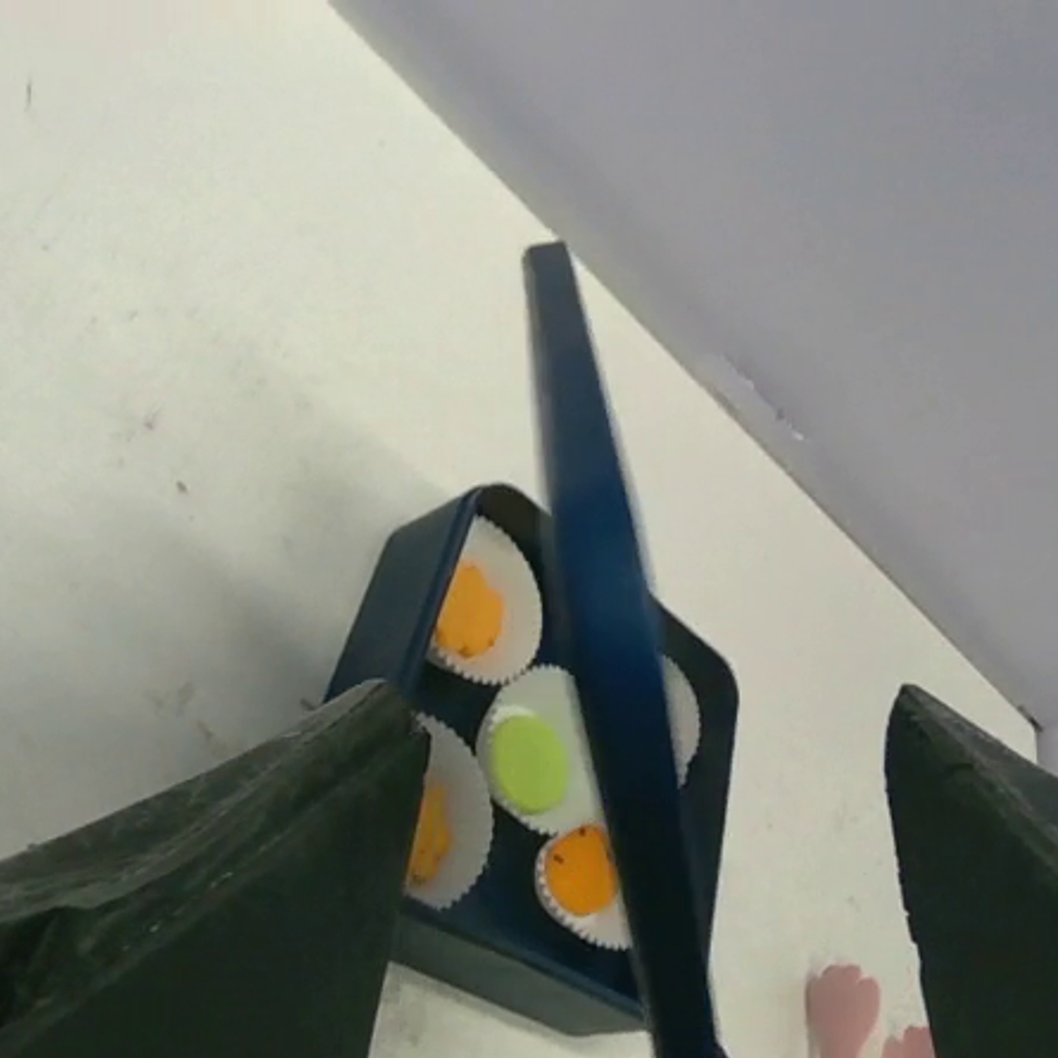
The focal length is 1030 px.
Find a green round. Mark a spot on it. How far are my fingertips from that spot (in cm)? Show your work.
Where the fingertips would meet: at (643, 701), depth ≈ 14.9 cm
Green round: at (526, 750), depth ≈ 47.1 cm
Forward = object depth - fingertip depth = 47.1 - 14.9 = 32.2 cm
Right of the fingertips ≈ -6.4 cm
Down from the fingertips ≈ 5.9 cm
Total distance = √(forward² + right² + down²) = √(32.2² + (-6.4)² + 5.9²) = 33.4 cm
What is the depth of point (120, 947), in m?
0.07
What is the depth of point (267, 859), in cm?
9.6
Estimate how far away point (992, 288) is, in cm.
65.9
